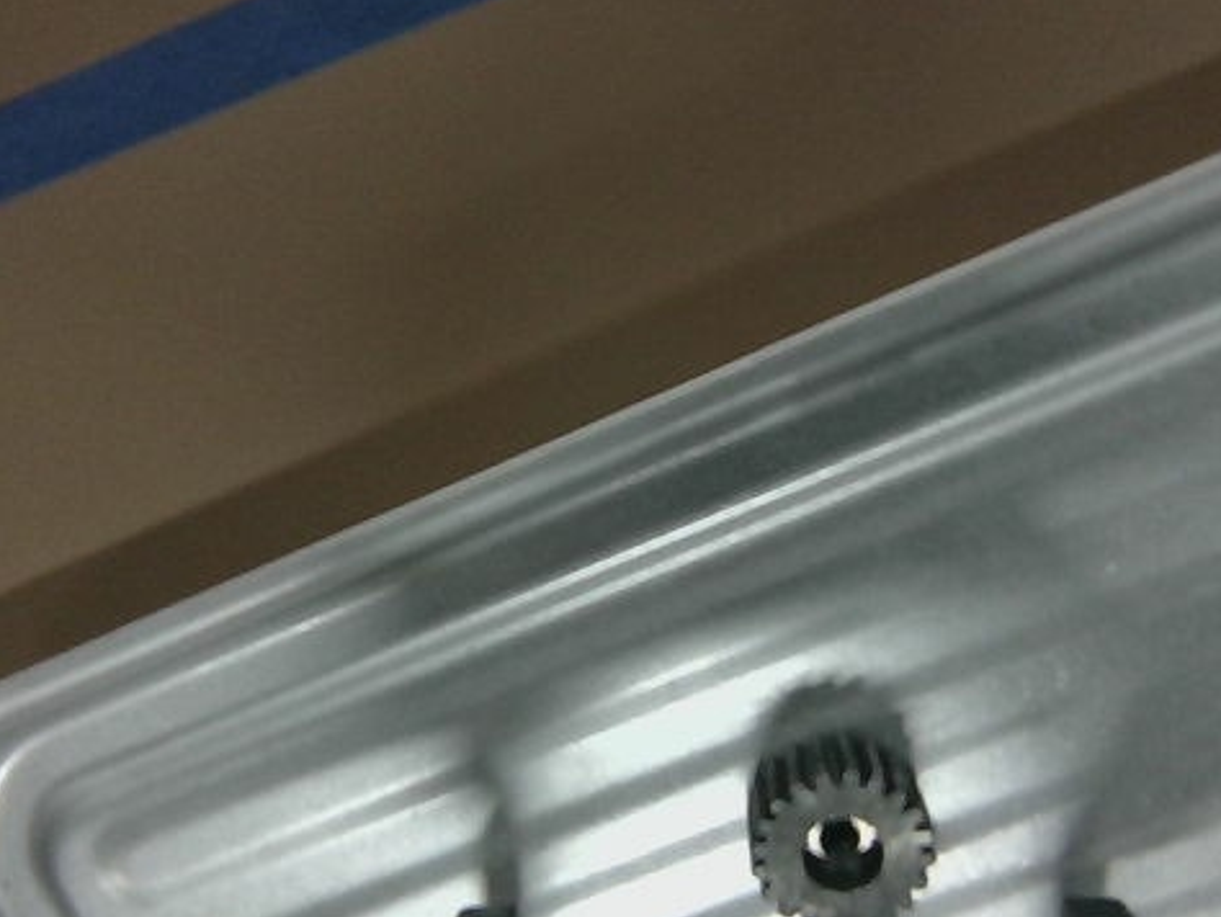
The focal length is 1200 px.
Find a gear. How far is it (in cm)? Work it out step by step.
Position in the image: (838, 815)
Opposite edges: (750, 810), (926, 810)
Span in pixels = 926 − 750 = 176 px
Physical span ≈ 2.0 cm
Distance from the camera = focal length × physical span / span in pixels = 1200 × 2.0 / 176 = 13.6 cm
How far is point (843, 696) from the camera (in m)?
0.14
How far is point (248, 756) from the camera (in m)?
0.15
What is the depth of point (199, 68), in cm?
13.4
